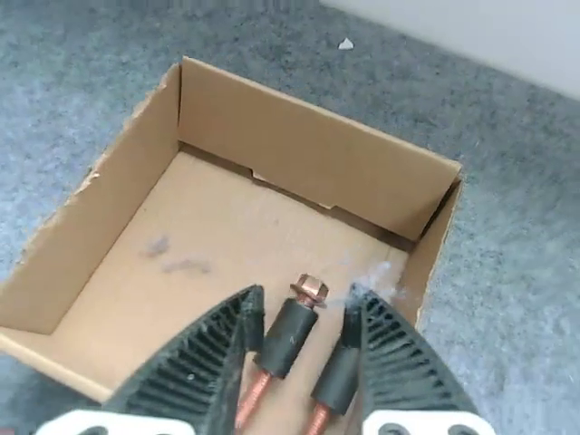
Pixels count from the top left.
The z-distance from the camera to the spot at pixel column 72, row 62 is 10.7 inches.
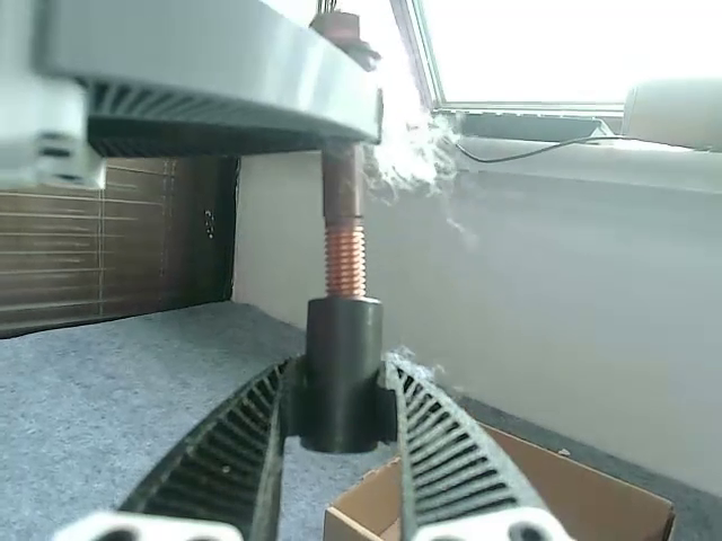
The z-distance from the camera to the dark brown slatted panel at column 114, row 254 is 26.7 inches.
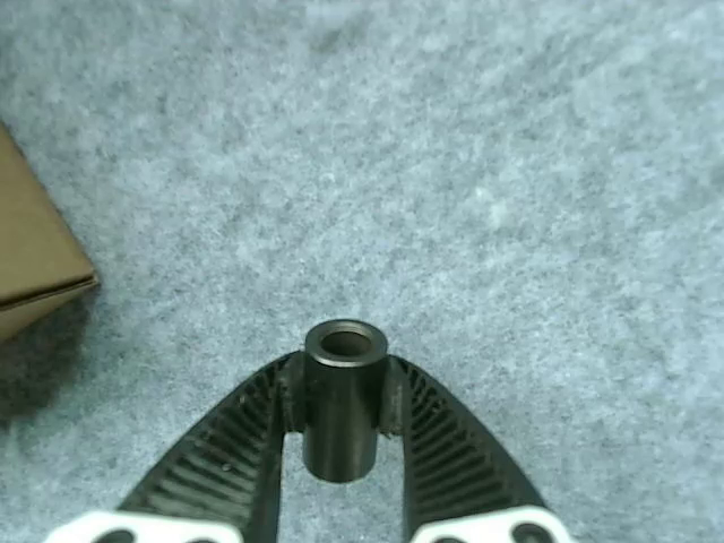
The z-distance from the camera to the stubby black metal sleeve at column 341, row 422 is 4.4 inches.
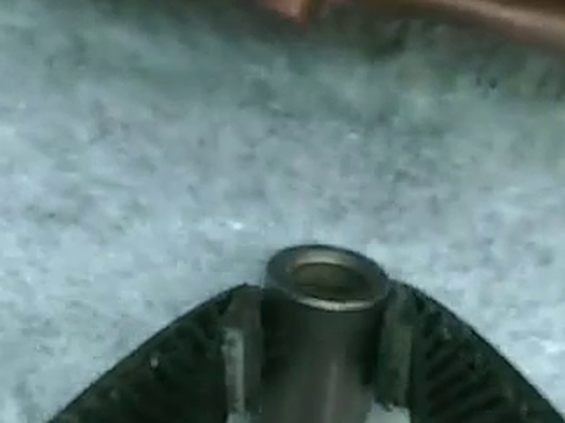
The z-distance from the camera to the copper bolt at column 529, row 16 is 3.7 inches.
